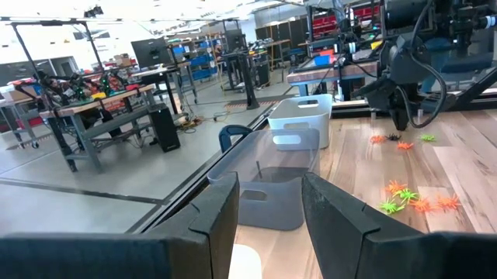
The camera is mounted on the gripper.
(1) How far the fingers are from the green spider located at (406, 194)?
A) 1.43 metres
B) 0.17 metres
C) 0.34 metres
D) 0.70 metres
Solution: C
